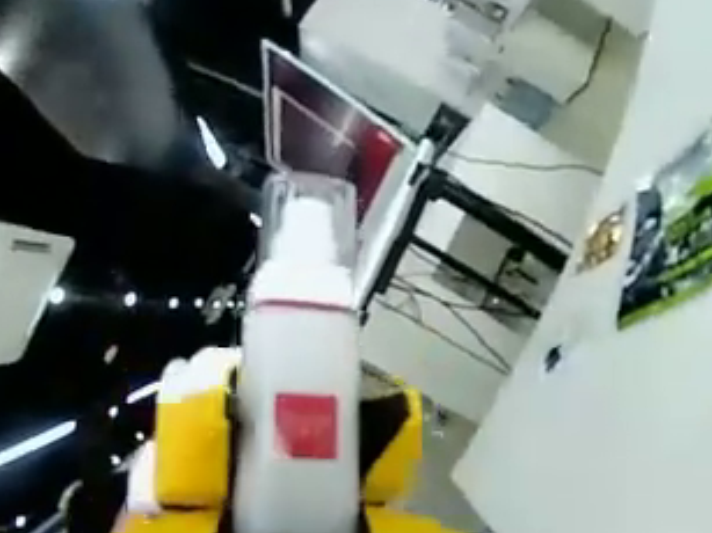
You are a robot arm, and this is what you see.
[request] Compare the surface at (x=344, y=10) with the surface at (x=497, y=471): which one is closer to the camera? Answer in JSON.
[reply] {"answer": "surface at (x=497, y=471)"}
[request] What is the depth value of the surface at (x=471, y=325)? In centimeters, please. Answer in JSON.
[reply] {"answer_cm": 187}
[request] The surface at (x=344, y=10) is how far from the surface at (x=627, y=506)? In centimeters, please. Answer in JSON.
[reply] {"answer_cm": 506}
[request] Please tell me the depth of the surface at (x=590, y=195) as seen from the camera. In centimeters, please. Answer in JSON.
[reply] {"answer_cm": 200}
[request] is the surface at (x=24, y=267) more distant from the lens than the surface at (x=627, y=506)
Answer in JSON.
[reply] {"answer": true}
